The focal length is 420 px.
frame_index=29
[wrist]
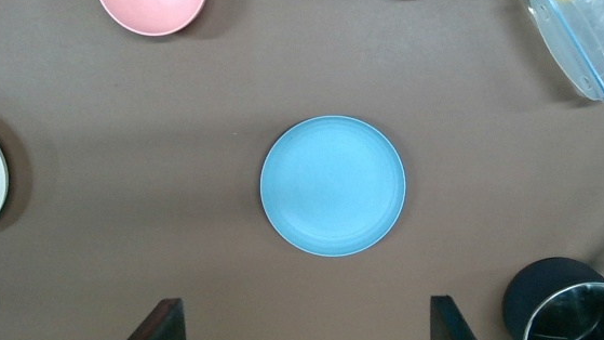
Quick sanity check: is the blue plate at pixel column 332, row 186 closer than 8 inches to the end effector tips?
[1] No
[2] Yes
1
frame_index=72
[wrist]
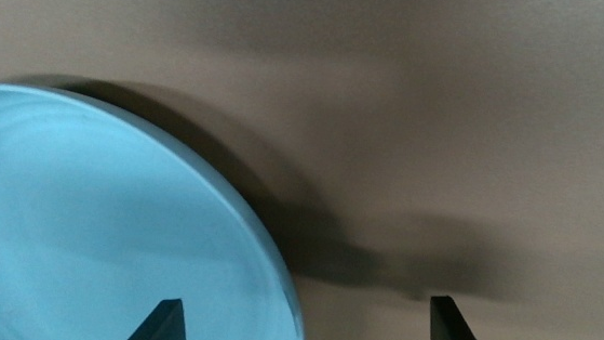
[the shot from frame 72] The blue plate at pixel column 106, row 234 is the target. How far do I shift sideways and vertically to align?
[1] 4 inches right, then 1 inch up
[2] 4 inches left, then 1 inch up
2
